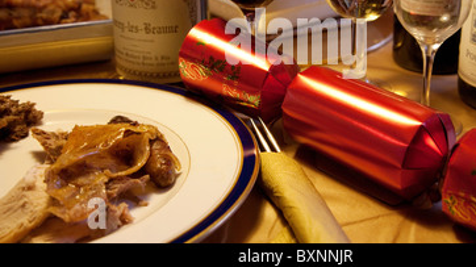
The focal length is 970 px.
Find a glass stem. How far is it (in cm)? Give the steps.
Location: (428, 71)
Endpoints: (425, 104), (430, 45)
Apparent size = √((430 − 425)² + (104 − 45)²) = 59 px
Real size ≈ 4.7 cm
Distance = focal length × real size ÷ apparent size = 970 × 4.7 ÷ 59 = 77.3 cm
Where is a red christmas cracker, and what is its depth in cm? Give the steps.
Location: (368, 129)
Endpoints: (287, 92), (443, 163)
Apparent size = √((443 − 287)² + (163 − 92)²) = 171 px
Real size ≈ 12.0 cm
Distance = focal length × real size ÷ apparent size = 970 × 12.0 ÷ 171 = 68.1 cm
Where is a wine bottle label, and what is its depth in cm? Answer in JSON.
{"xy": [151, 23], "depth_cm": 83.5}
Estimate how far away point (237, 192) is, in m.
0.651
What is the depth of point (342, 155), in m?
0.695
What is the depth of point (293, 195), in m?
0.649
